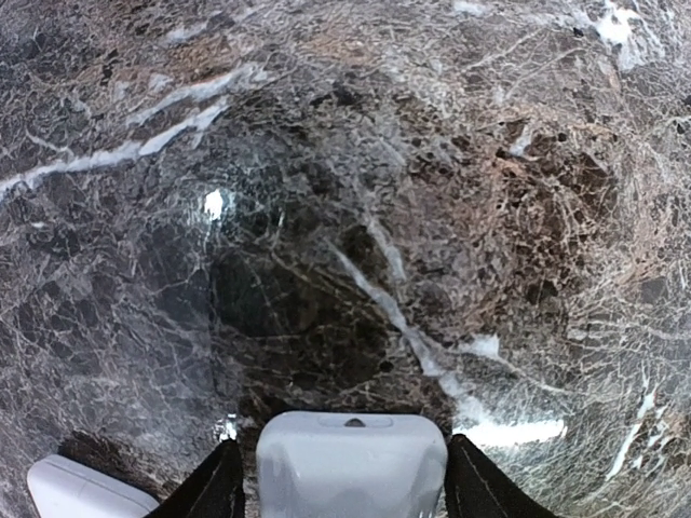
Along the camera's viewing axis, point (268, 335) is 9.3 centimeters out.
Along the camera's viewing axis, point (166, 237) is 9.0 centimeters out.
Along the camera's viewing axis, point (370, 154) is 8.7 centimeters out.
